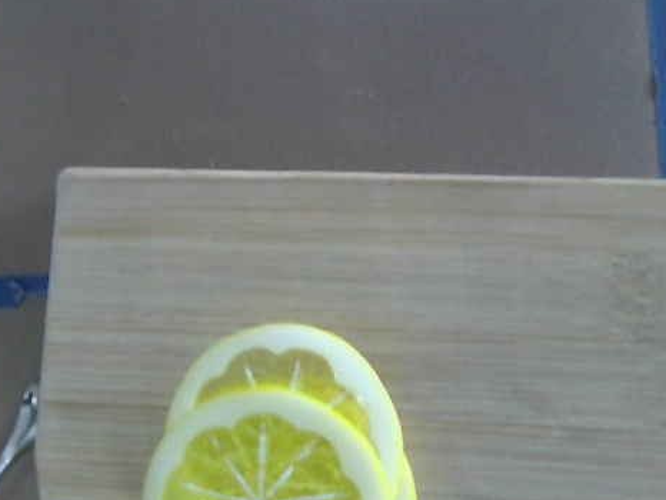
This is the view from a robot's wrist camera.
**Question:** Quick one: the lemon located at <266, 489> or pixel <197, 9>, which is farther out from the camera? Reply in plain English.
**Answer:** Pixel <197, 9> sits farther back.

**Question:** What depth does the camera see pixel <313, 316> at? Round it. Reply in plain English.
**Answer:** The depth is 7 inches.

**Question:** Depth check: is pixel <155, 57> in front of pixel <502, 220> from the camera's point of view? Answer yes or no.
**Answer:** No

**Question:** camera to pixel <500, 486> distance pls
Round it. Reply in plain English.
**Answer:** Around 6 inches.

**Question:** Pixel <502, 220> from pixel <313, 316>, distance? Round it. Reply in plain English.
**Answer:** roughly 2 inches

